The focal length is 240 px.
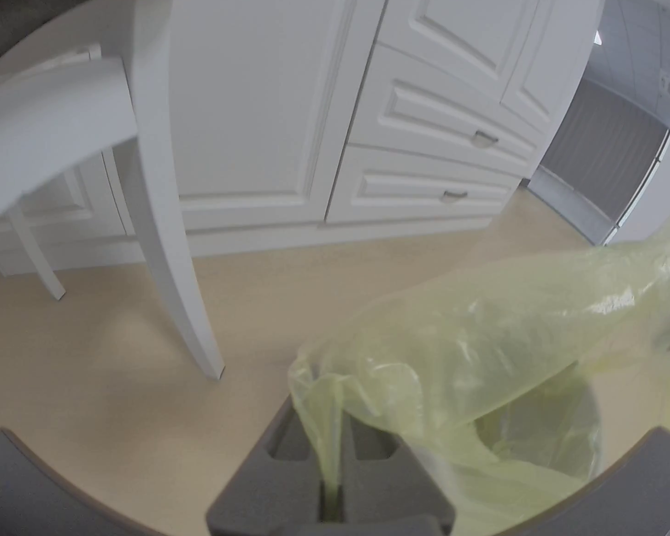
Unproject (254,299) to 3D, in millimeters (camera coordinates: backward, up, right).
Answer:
(-440, -62, -152)

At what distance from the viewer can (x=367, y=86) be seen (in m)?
0.324

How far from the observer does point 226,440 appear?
0.890 feet

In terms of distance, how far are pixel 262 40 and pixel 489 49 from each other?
46.1cm

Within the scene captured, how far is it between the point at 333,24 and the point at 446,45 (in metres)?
0.224

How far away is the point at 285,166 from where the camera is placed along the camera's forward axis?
38.5cm

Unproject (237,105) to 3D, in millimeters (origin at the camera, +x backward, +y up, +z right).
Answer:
(-279, 230, -140)

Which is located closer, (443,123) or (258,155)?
(258,155)

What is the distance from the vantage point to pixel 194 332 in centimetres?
21.4

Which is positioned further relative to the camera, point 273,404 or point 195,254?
point 195,254

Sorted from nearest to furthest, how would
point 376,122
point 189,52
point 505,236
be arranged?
point 189,52 → point 376,122 → point 505,236

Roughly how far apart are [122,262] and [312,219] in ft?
1.373

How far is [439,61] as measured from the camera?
12.61 inches

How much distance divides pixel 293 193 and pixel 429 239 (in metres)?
0.486

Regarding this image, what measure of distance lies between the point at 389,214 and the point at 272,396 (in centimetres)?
47.5

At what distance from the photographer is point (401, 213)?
602 millimetres

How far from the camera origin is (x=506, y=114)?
0.471 m

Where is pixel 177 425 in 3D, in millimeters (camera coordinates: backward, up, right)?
(-262, -225, -216)

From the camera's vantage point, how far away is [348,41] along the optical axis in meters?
0.258

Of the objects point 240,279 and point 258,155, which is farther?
point 240,279

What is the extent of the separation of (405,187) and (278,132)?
33.0 cm

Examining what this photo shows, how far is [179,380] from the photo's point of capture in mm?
305

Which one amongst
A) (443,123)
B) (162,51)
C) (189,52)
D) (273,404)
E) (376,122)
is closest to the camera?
(162,51)
